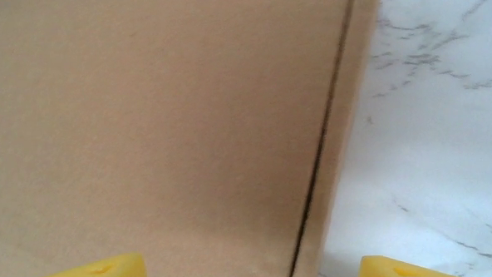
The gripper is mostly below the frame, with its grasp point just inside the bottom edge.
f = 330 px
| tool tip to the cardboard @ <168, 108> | 8 centimetres |
